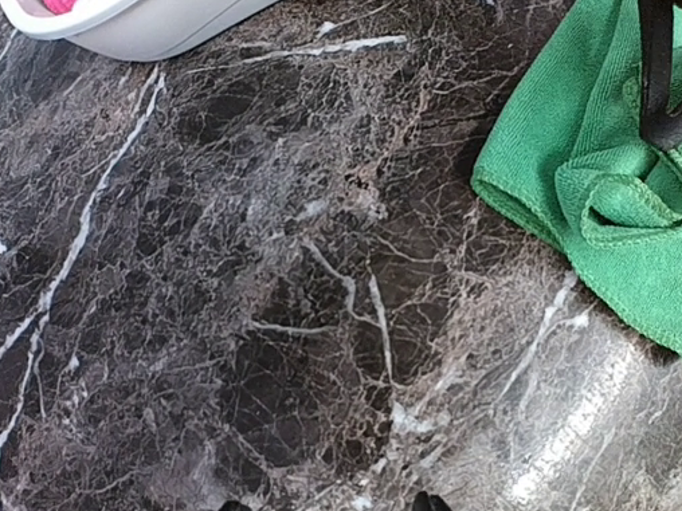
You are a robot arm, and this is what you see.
Depth reading at point (294, 124)? In cm, please. Round it. Format: JSON -> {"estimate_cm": 21}
Which is nearer in depth, point (198, 95) or point (285, 435)? Format: JSON -> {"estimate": "point (285, 435)"}
Estimate the camera's range to point (246, 169). In cm, please. Round it. Format: JSON -> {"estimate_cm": 21}
how far away is point (246, 169) from point (285, 435)
In cm, please. Round it. Format: JSON -> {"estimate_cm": 12}
What's the spatial distance between point (537, 239) and point (294, 124)? In cm, please. Round it. Format: JSON -> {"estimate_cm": 12}
camera to point (375, 238) distance pls
In cm, please. Round it. Format: JSON -> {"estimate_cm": 20}
what's the real distance point (434, 197) to point (198, 95)
In cm, please. Round it. Format: JSON -> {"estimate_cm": 13}
